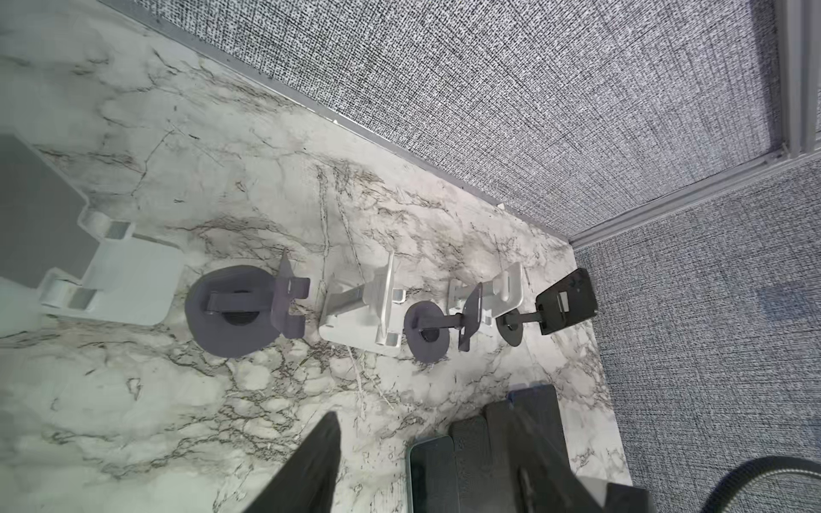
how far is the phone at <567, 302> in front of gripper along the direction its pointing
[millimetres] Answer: 325 mm
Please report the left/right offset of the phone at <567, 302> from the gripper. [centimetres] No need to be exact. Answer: 24 cm right
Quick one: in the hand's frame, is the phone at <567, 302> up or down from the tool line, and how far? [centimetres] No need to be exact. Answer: 17 cm down
